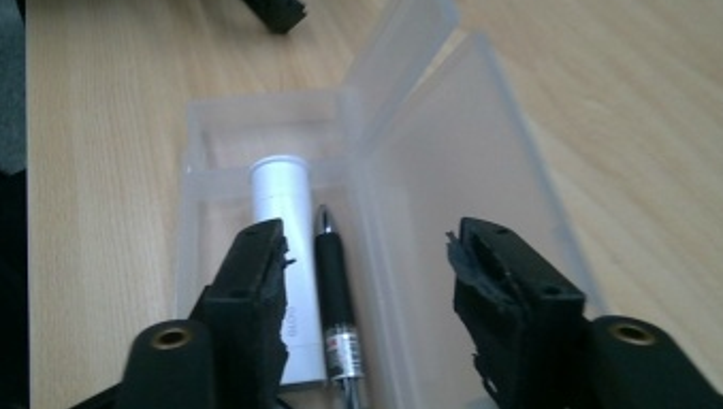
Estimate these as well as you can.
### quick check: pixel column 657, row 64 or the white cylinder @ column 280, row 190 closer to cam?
the white cylinder @ column 280, row 190

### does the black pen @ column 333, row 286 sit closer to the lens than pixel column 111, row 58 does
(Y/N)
Y

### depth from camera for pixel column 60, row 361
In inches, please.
~6.4 in

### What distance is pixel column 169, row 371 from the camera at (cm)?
~5.8 cm

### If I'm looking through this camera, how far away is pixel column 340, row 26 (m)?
~0.273 m

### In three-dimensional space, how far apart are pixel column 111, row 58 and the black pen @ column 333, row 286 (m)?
~0.186 m

